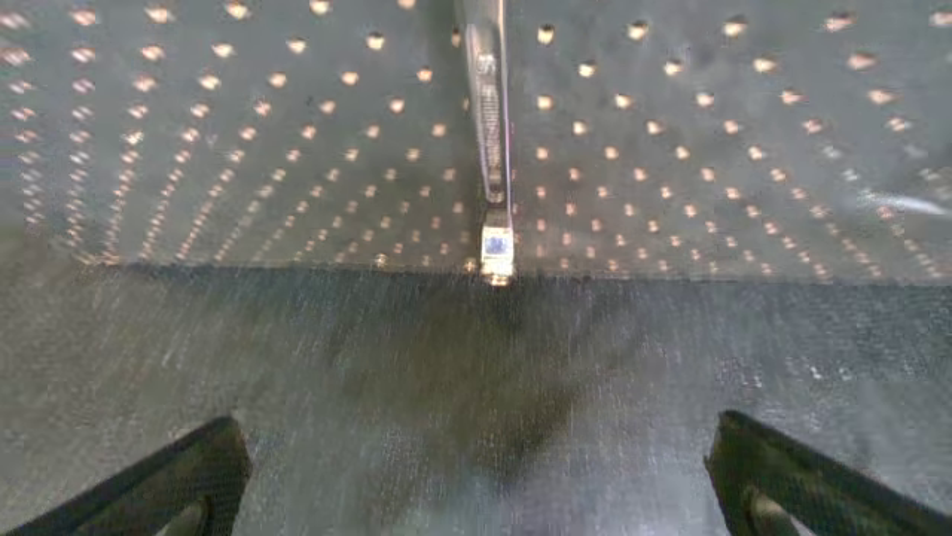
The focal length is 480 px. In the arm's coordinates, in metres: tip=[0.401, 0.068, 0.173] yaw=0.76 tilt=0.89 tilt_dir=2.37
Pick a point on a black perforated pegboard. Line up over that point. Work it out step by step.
Black perforated pegboard: pixel (745, 134)
Going straight down, the gripper lands at: (499, 470)
Error right in the image ~ 0.091 m
Error up in the image ~ 0.110 m
Image right, in the arm's axes = (cos(yaw), sin(yaw)) = (cos(0.76), sin(0.76)) = (0.725, 0.689)
Image up, in the arm's axes = (-sin(yaw), cos(yaw)) = (-0.689, 0.725)
Move = error right * image right + error up * image up = 0.091 * (0.725, 0.689) + 0.110 * (-0.689, 0.725) = (-0.010, 0.142) m
New position = tip + move = (0.401, 0.068) + (-0.010, 0.142) = (0.391, 0.210) m
Length of the move = sqrt((-0.010)**2 + 0.142**2) = 0.142 m
Lined up before the move (within 0.02 m)? 0.142 >= 0.02, so no
